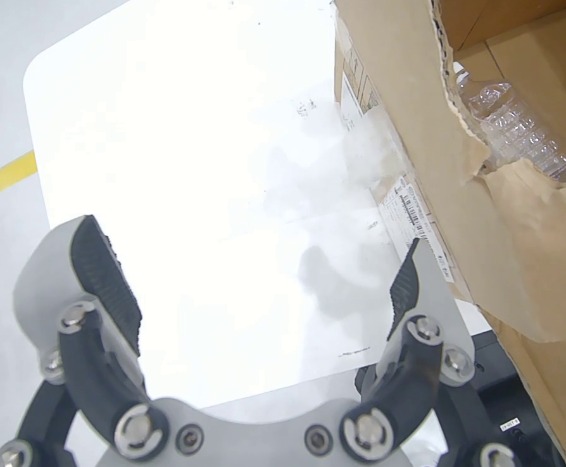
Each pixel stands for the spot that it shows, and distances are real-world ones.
Operator: Let me check the distance from the spot at (249, 317) to the spot at (182, 323).
Robot: about 8.9 centimetres
Operator: Determine whether the spot at (501, 225) or the spot at (485, 49) is closer to the camera.
Robot: the spot at (501, 225)
Operator: From this vantage point, how far off is the spot at (182, 323)?
Robot: about 38.3 centimetres
Operator: Please compare the spot at (526, 119) and the spot at (11, 103) and say which is nearer to the camera.
Robot: the spot at (526, 119)
Operator: Guess how far the spot at (249, 317) is from the lens.
Robot: about 37.3 centimetres
Operator: What is the depth value of the spot at (298, 23)?
Robot: about 38.4 centimetres
Operator: I need the actual distance from the spot at (485, 49) to the spot at (11, 103), not the on-screen one.
Robot: about 166.3 centimetres
